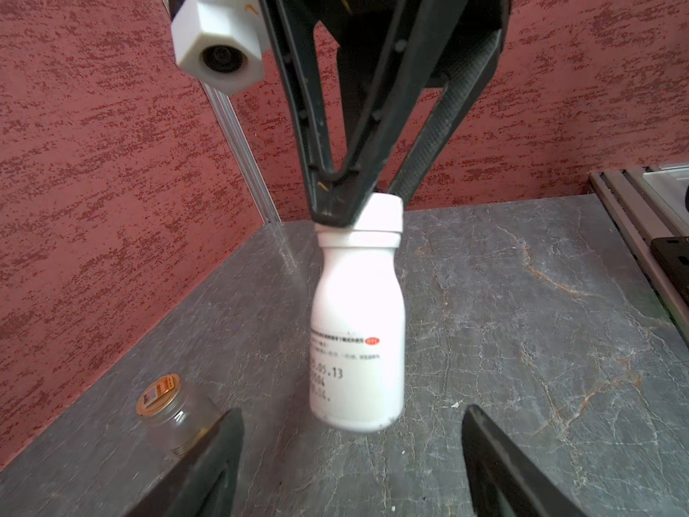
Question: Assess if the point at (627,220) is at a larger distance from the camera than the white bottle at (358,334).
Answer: yes

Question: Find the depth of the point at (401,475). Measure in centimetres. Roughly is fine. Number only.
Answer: 24

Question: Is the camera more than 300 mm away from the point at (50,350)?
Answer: yes

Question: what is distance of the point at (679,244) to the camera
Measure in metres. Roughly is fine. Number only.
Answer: 0.32

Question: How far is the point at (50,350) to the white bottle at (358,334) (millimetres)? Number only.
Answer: 560

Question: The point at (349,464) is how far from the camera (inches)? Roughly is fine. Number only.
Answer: 10

